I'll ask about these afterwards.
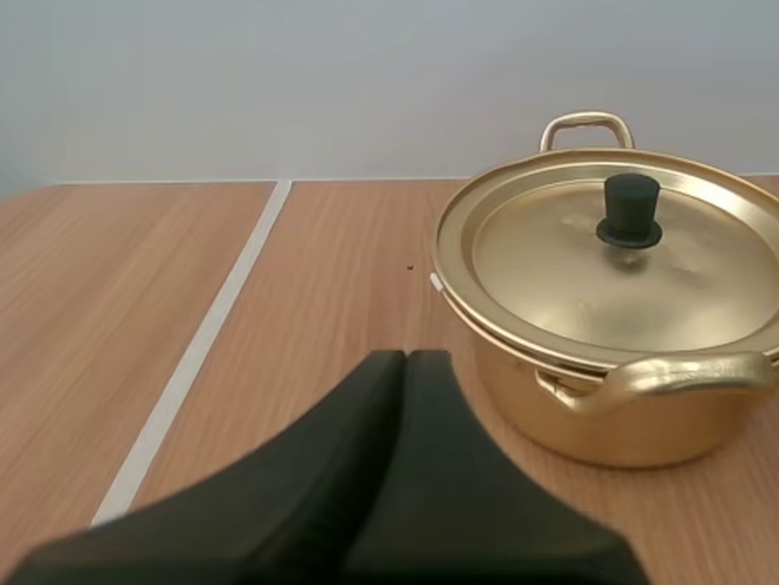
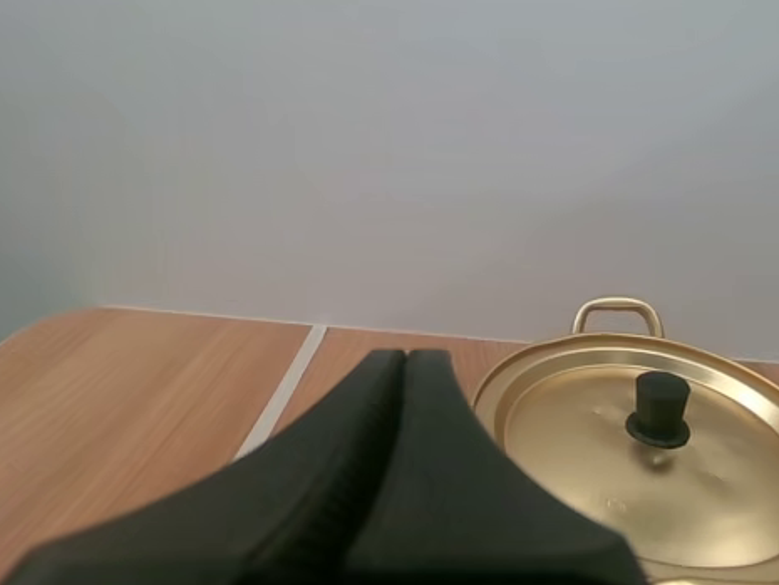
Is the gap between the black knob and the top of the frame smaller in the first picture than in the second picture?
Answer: yes
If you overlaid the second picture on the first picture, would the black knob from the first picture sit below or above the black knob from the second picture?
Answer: above
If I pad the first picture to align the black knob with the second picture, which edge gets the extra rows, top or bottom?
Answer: top
